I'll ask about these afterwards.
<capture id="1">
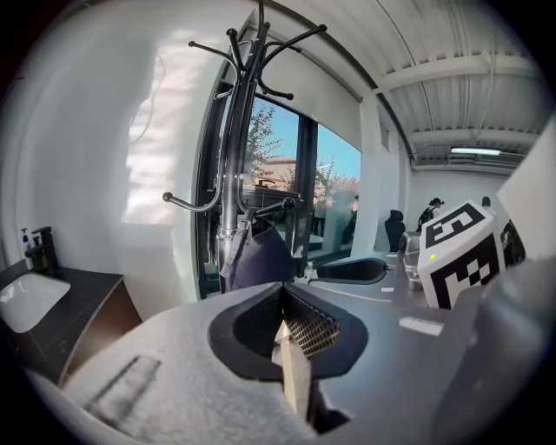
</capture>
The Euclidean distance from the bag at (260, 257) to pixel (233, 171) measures 17 centimetres.
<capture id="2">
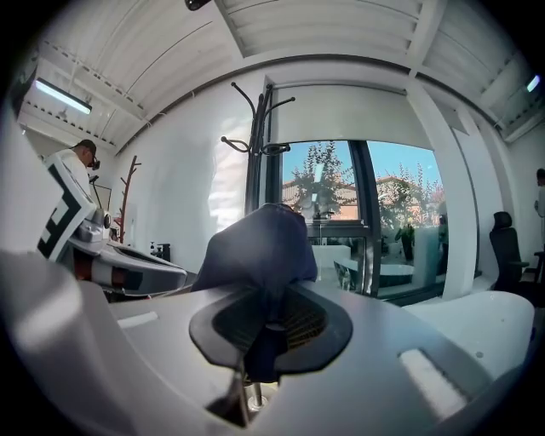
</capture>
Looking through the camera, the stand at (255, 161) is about 44 centimetres away.
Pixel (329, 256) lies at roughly 90 centimetres from the camera.
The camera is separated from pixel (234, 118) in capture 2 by 84 centimetres.
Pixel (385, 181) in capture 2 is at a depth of 77 centimetres.
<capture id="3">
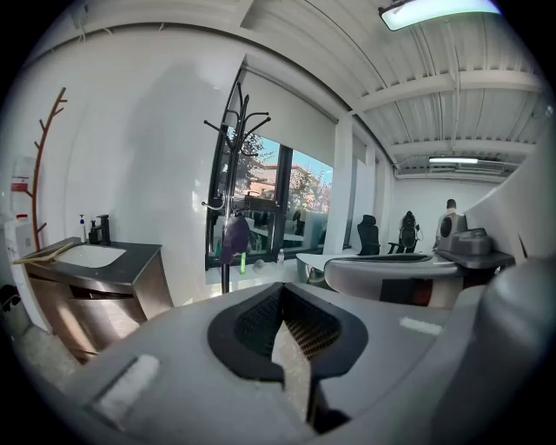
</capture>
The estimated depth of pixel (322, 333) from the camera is 6 centimetres.
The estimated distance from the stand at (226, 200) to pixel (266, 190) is 75 centimetres.
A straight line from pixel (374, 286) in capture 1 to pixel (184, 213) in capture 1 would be 53 centimetres long.
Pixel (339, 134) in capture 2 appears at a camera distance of 81 centimetres.
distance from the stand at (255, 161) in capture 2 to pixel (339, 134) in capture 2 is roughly 78 centimetres
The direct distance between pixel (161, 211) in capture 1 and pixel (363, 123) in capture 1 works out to 204 centimetres.
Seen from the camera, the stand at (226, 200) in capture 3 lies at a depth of 64 centimetres.
